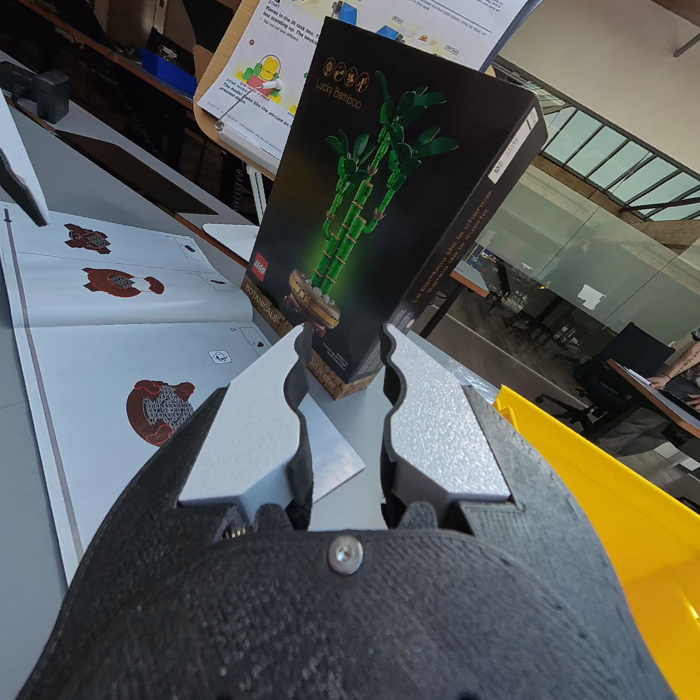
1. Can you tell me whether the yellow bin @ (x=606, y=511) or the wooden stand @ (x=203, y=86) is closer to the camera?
yellow bin
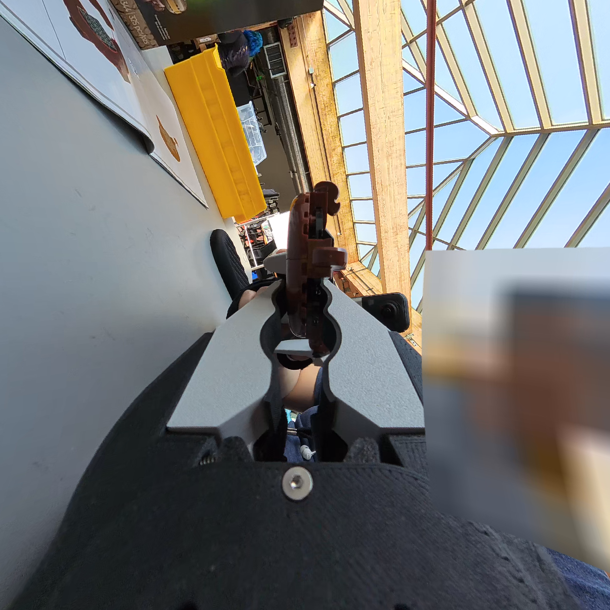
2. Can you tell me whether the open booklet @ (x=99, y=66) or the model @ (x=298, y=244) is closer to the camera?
model
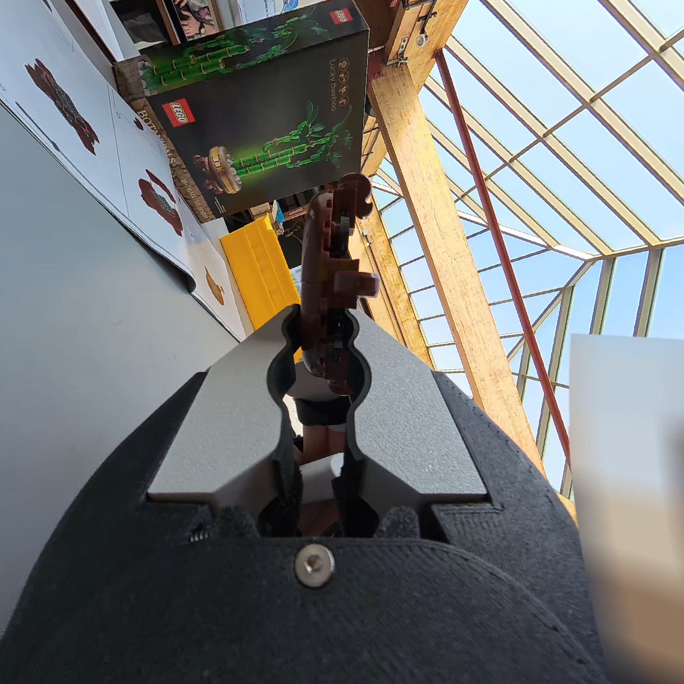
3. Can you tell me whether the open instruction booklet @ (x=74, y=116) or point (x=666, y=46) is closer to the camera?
open instruction booklet @ (x=74, y=116)
